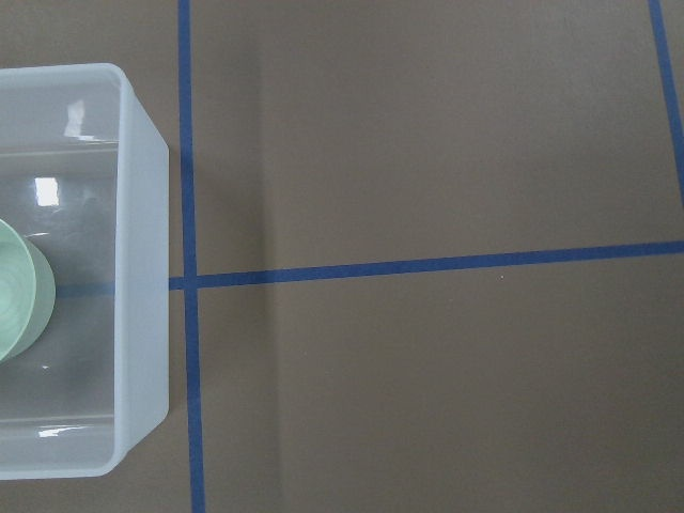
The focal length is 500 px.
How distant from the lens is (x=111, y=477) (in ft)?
1.206

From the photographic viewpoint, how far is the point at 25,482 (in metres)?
0.367

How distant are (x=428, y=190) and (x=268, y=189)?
4.98 inches

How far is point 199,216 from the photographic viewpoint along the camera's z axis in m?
0.392

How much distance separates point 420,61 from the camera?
0.409 meters

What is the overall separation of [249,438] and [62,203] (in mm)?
235

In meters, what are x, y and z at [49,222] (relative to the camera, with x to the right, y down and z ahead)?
(-0.231, -0.029, 0.391)

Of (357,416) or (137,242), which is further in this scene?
(357,416)

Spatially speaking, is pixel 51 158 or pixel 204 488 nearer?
pixel 204 488

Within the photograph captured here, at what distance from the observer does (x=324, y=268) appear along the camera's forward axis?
387 mm

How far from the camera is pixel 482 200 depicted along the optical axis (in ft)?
1.294

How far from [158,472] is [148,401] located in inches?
3.09

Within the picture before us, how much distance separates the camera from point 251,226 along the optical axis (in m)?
0.391

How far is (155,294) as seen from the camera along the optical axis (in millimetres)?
350

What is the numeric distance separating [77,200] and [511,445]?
384 millimetres

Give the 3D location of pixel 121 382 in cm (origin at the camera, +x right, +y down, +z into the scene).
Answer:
(-12.4, 6.9, 27.9)

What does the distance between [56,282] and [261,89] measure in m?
0.222

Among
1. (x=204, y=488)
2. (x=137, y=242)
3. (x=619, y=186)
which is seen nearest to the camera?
(x=137, y=242)

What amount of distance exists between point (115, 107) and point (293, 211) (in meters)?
0.145

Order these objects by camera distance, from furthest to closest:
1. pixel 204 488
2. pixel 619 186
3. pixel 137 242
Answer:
pixel 619 186 > pixel 204 488 > pixel 137 242

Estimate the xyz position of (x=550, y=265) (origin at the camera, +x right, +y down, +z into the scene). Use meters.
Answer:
(0.163, 0.005, 0.388)

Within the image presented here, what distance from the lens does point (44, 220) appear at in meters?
0.391
